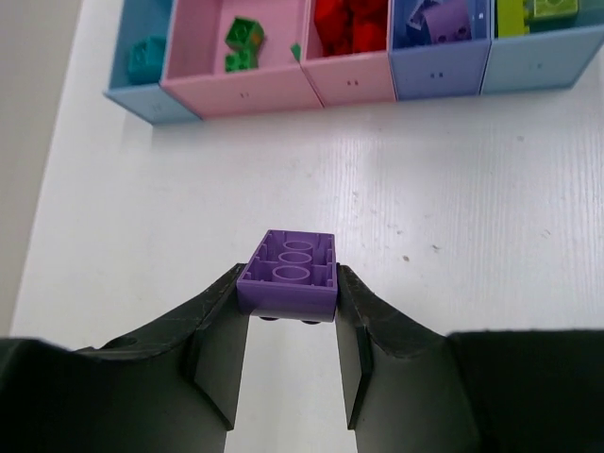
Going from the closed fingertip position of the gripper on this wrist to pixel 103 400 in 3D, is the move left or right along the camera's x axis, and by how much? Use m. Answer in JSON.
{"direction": "left", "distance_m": 0.021}

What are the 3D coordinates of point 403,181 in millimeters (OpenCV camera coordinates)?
(92, -47, 346)

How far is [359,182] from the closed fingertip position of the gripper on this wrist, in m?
0.227

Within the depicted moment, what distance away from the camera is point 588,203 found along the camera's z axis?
0.967 feet

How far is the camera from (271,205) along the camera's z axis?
0.385m

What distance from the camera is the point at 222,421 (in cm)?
10.0

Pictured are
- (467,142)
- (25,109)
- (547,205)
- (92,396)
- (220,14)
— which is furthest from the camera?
(25,109)

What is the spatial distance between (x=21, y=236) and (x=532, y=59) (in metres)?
0.598

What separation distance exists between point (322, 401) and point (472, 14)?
37.9 cm

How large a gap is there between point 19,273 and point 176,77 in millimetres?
336

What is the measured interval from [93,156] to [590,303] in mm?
557

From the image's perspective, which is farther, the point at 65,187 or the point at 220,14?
the point at 65,187

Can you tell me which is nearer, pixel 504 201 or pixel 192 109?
pixel 504 201

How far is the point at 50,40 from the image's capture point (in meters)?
0.504

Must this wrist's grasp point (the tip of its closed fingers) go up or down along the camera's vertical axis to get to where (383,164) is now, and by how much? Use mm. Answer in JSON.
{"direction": "up", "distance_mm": 81}

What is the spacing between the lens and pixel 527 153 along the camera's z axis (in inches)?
12.44

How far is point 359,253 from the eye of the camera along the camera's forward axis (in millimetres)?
346

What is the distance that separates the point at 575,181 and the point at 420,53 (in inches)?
6.51

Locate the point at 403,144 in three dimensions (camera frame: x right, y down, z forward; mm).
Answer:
(94, -83, 352)

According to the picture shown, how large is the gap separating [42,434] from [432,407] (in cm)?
4.3

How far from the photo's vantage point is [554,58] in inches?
10.98

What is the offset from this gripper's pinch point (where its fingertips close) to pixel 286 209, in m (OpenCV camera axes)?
(-0.013, -0.038, 0.229)

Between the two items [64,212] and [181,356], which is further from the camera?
[64,212]

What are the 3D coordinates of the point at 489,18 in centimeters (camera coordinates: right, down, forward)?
(14.0, -16.2, 27.7)

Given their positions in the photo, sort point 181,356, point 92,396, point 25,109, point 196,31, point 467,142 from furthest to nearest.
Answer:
point 25,109 → point 196,31 → point 467,142 → point 181,356 → point 92,396

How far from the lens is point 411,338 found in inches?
2.92

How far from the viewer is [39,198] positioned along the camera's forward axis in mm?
496
